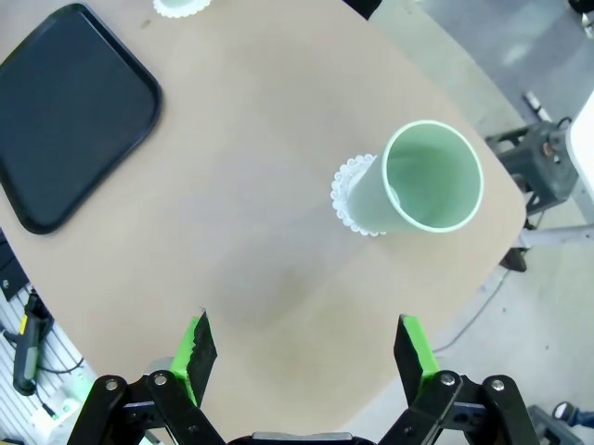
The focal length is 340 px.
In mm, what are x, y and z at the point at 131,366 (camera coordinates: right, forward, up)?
(-208, 352, -167)

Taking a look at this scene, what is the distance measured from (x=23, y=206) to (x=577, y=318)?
222.3 centimetres

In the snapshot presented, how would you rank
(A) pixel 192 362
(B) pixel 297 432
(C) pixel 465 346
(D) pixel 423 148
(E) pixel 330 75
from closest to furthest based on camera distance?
(A) pixel 192 362 < (D) pixel 423 148 < (B) pixel 297 432 < (E) pixel 330 75 < (C) pixel 465 346

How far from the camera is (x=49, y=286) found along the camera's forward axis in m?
0.349

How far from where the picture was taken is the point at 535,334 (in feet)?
4.390

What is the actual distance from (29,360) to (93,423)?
589 mm

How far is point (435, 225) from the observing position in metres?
0.271

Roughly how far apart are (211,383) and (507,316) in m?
1.456

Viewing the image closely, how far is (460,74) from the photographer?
55.91 inches

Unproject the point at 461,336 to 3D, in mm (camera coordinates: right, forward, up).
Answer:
(697, 1306, -466)

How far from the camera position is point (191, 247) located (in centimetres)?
37.1

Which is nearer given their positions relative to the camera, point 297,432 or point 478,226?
point 297,432

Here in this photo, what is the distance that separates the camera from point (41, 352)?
1.536ft

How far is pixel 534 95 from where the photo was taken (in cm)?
147.7

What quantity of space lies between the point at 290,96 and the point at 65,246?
34.3 centimetres

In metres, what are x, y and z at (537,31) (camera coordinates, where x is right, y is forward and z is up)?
(1.558, 1.541, 1.316)

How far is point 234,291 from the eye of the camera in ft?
1.217

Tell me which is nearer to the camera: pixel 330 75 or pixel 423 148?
pixel 423 148

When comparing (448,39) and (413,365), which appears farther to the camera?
(448,39)

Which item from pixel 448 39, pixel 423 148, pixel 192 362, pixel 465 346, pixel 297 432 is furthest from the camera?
pixel 448 39

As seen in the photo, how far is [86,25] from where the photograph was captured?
0.377 meters

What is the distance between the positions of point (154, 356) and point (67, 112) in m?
0.347

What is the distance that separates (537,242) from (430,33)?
120.3 cm
